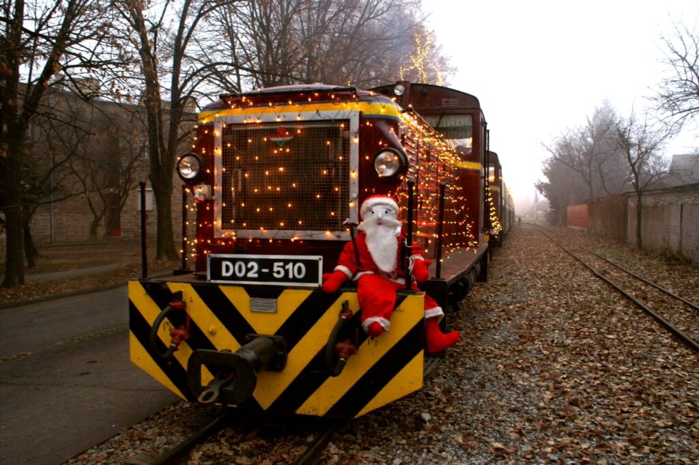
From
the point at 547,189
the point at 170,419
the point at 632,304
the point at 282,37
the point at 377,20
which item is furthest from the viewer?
the point at 547,189

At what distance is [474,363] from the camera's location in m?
5.39

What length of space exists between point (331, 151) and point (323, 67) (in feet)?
46.9

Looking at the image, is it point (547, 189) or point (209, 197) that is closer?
point (209, 197)

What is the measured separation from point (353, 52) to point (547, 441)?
17816 millimetres

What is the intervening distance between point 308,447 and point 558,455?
5.37 feet

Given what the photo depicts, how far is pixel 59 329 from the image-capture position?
7445 mm

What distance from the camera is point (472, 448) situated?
3.54 metres

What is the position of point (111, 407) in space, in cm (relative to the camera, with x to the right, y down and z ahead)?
(-193, 143, 431)

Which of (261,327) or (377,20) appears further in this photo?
(377,20)

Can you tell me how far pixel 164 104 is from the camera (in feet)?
43.7

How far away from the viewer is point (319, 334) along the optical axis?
11.5 ft

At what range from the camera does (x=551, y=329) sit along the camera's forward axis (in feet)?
22.6

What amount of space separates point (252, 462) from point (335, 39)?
56.5ft

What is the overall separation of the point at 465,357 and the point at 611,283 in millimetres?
6201

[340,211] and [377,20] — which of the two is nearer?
[340,211]

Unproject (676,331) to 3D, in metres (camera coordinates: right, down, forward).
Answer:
(4.02, 1.22, 6.52)

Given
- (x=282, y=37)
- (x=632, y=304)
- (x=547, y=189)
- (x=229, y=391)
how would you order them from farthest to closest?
(x=547, y=189), (x=282, y=37), (x=632, y=304), (x=229, y=391)

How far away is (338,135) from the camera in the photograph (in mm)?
4164

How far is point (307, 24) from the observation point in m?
19.4

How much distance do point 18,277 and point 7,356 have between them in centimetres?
552

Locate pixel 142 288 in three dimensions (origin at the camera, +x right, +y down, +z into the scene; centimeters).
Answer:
(-149, 40, 380)

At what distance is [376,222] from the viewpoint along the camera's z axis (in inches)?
140
